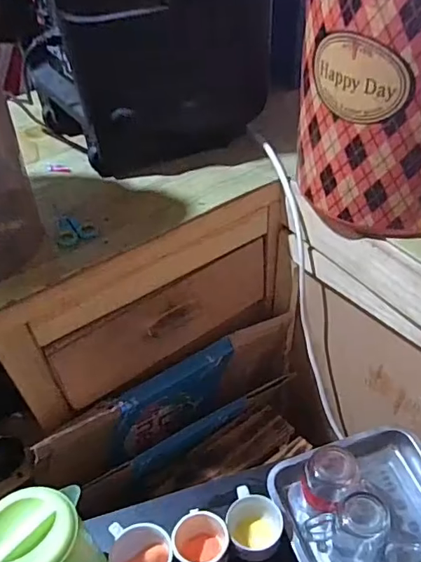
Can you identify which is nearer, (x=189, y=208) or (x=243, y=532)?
(x=243, y=532)

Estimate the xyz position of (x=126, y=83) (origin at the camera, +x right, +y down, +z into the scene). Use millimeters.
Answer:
(-110, -255, 784)

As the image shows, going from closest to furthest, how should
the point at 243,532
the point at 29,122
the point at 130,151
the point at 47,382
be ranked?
the point at 243,532 → the point at 47,382 → the point at 130,151 → the point at 29,122

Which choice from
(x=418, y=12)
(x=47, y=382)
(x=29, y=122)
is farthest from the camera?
(x=29, y=122)

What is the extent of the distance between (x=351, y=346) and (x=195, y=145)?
1.391 feet

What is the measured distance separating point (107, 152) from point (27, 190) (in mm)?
171

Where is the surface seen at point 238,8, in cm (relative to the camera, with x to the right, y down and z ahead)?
(4.3, -34.5, 77.2)

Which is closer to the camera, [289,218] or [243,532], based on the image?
[243,532]

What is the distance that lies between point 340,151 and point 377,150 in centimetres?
5.1

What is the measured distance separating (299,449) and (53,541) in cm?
54.2

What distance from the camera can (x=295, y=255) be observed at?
87.4 centimetres

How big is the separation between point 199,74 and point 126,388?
48.3cm

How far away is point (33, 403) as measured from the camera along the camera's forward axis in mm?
768

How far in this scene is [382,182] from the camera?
2.191 feet

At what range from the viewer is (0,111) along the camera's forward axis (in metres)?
0.658

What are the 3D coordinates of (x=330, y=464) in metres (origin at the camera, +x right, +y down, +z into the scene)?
(0.169, 0.258, 0.654)

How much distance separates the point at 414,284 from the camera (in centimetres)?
68.3

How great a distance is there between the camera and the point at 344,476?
64.8 cm

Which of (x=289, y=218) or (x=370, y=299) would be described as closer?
(x=370, y=299)

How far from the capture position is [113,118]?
807mm

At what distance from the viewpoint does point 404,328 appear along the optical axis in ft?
2.447

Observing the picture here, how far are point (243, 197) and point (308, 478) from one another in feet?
1.440

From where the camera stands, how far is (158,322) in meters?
0.834
